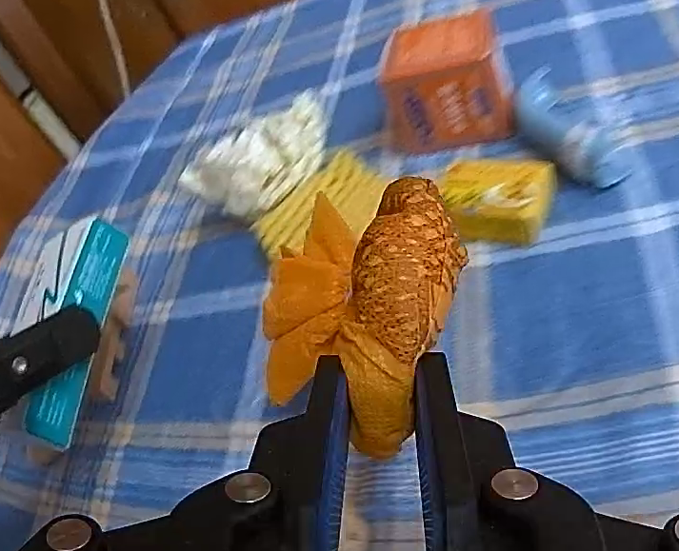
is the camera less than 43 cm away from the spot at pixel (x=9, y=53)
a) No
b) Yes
a
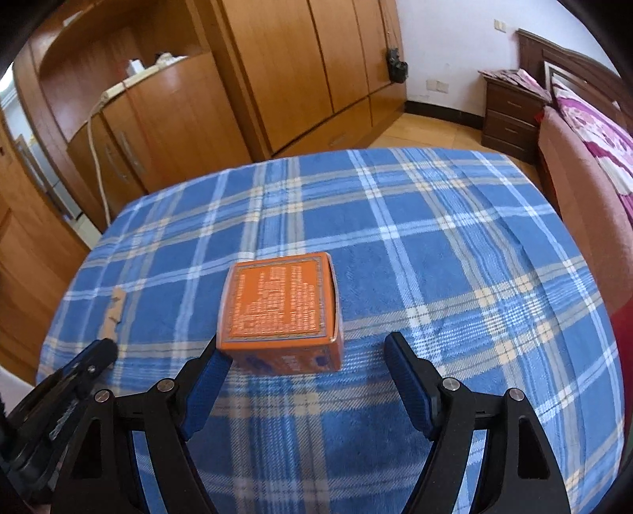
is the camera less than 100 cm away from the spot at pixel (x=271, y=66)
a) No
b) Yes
b
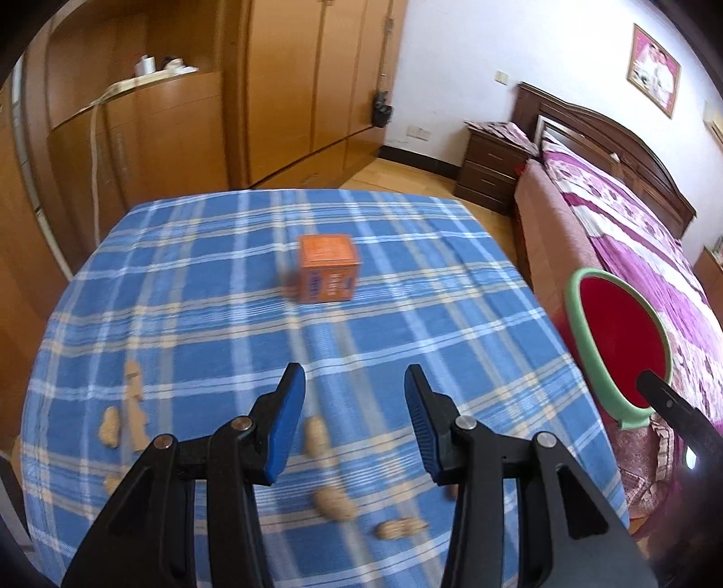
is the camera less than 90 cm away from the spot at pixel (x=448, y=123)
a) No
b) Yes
a
